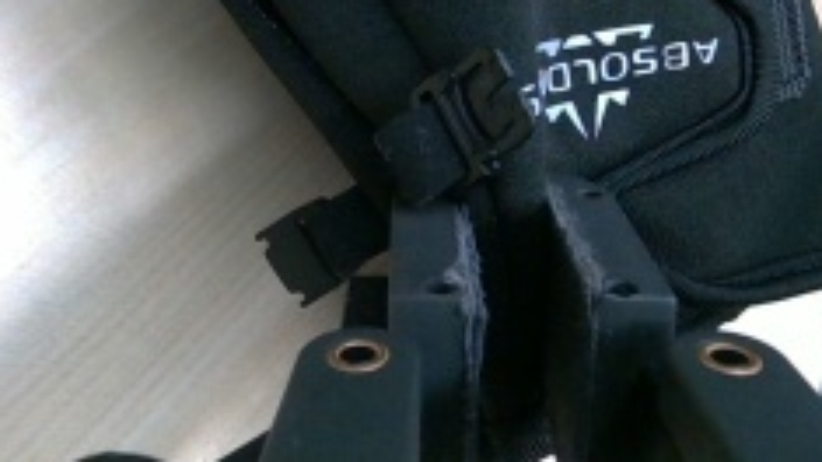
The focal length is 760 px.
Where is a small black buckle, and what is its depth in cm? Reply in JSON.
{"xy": [473, 92], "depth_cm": 9.6}
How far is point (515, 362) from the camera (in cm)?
10.1
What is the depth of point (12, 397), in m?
0.120
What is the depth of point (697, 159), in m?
0.123
